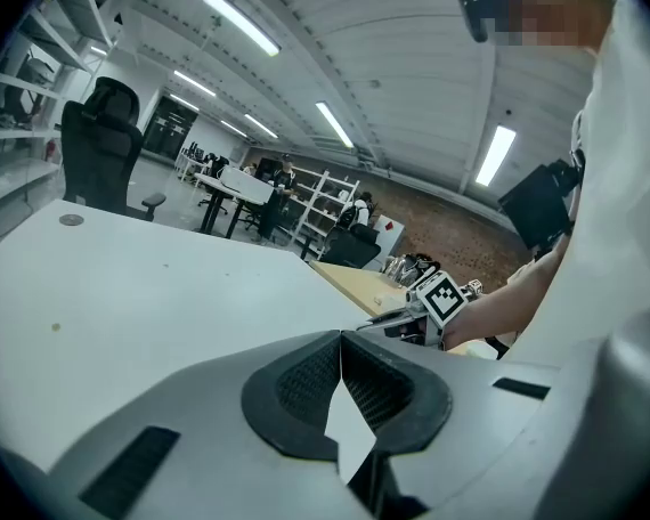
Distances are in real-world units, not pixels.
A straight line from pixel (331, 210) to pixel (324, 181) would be 0.80 m long.
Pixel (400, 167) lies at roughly 3.37 m from the camera.
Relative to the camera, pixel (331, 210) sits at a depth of 3.95 m.
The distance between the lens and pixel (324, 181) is 4.03 m.
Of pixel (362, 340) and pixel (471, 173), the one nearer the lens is pixel (362, 340).
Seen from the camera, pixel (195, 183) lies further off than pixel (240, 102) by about 1.08 m.
